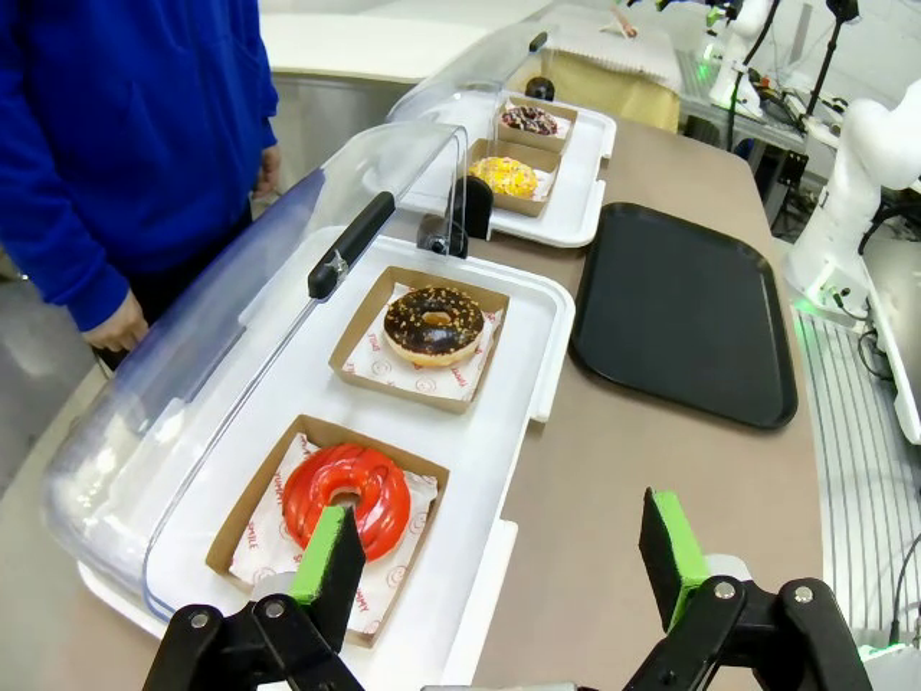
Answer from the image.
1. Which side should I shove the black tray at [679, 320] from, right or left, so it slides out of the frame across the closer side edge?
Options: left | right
left
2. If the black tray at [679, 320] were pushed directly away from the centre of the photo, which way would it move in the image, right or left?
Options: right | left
right
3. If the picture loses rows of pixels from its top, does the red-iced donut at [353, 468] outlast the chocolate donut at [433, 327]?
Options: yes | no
yes
